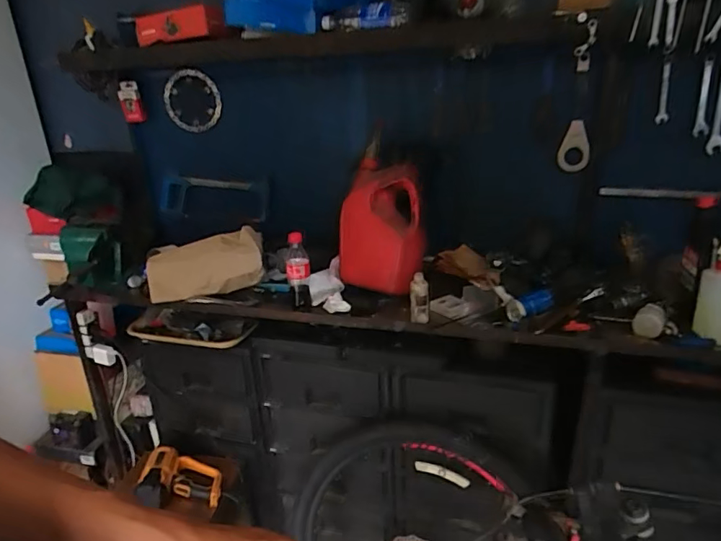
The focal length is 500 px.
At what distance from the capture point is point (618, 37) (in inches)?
40.48

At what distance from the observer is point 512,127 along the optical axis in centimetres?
119.8

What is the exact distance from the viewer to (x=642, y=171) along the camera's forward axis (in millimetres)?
1190

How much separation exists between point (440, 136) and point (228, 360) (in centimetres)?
77.5

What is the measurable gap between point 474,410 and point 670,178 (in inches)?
28.16

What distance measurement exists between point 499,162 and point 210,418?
40.62 inches

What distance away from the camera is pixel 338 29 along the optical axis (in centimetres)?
106.9

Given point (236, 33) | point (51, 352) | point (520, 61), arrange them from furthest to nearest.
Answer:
point (51, 352), point (236, 33), point (520, 61)

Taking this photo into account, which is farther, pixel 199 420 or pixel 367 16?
pixel 199 420

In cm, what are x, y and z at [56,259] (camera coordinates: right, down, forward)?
(-99.2, -3.6, 162.6)

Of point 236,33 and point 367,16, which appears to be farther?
point 236,33

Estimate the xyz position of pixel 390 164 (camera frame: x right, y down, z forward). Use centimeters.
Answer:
(7.3, -26.0, 121.8)

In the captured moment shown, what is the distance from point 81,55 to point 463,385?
54.28 inches

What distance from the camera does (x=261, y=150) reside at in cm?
147.3

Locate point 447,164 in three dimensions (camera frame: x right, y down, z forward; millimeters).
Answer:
(220, -269, 1260)

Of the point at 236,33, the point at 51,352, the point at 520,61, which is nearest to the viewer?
the point at 520,61

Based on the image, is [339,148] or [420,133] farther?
[339,148]

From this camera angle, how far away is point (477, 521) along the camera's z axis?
1231mm

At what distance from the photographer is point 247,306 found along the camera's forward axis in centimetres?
121.6

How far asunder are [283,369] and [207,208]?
1.927 ft

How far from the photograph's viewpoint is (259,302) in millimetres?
1235

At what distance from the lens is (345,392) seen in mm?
1218

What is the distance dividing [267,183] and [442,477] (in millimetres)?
940
